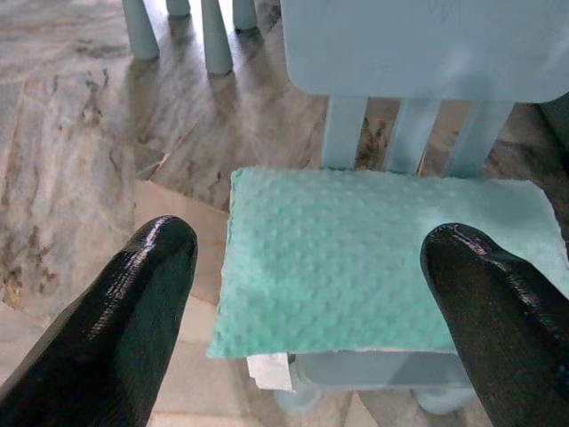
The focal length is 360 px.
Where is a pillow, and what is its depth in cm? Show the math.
Pixel: (382, 266)
Edges: (388, 173), (388, 349)
Apparent span = 349 - 173 = 176 px
Real span ≈ 21.6 cm
Depth = focal length · real span / apparent span = 360 · 21.6 / 176 = 44.2 cm
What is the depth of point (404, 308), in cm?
39.5
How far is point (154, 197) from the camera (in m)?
0.87
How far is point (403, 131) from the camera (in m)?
0.46
